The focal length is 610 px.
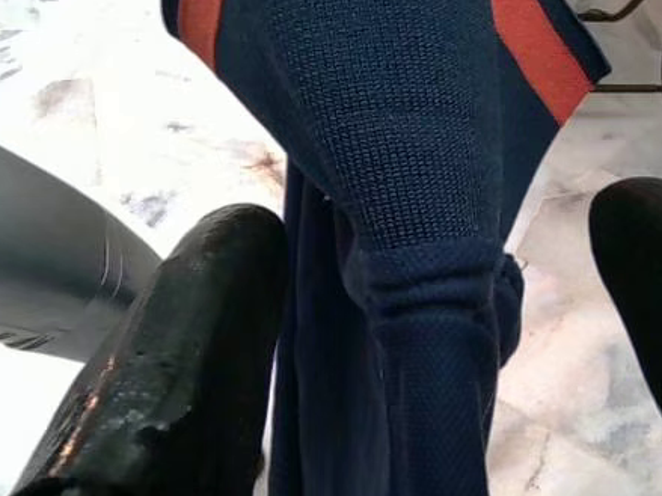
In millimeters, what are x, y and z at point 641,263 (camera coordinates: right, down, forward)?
(44, 2, 83)

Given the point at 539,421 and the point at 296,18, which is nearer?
the point at 296,18

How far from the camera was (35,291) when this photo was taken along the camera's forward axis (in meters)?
0.327

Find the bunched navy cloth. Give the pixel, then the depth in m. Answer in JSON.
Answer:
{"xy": [415, 276], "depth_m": 0.077}

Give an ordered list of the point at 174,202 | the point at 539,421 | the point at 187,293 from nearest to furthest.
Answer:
the point at 187,293 < the point at 539,421 < the point at 174,202

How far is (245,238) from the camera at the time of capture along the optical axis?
8.7 cm

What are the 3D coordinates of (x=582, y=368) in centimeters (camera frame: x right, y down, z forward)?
(38.6, 18.5, 89.3)

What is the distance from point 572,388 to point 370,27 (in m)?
0.898

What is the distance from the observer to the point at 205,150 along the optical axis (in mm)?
1174

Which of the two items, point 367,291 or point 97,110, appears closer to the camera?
point 367,291

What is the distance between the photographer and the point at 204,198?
3.609 feet

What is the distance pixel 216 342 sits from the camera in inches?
2.59

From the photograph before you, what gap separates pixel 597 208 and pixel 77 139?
1.229m

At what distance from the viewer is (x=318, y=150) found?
0.089 m

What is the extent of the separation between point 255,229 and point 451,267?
3.0cm

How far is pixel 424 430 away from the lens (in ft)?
0.232

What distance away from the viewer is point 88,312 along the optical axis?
14.10 inches
